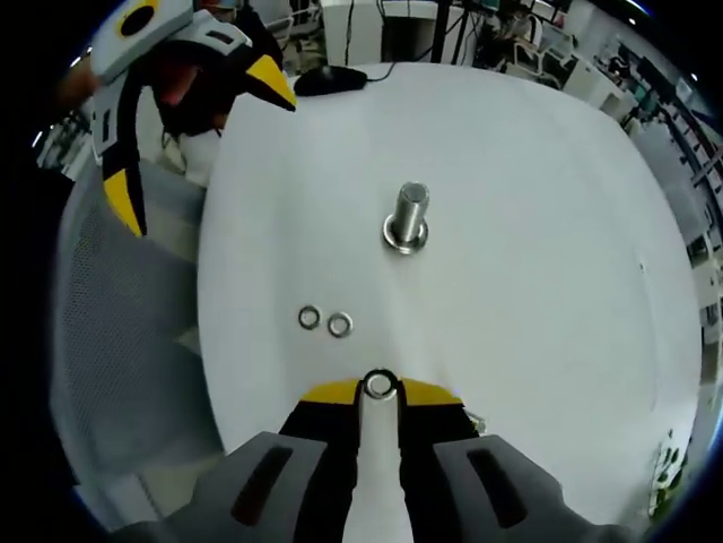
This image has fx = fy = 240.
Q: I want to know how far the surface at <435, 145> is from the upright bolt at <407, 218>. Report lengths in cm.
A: 14.6 centimeters.
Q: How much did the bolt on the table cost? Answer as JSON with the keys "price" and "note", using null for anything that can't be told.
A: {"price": null, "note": "The photo doesn't show what the bolt cost."}
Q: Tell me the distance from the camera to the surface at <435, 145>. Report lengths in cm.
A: 23.8 centimeters.
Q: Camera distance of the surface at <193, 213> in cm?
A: 22.0 centimeters.
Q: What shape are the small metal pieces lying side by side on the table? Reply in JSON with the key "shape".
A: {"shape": "ring"}
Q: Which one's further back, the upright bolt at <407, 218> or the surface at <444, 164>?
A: The surface at <444, 164>.
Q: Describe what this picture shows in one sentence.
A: A gripper with yellow-tipped fingers holds a small metal ring over a white table where a bolt and more small rings sit, with a second similar gripper at the upper left and an office-like room in the background.
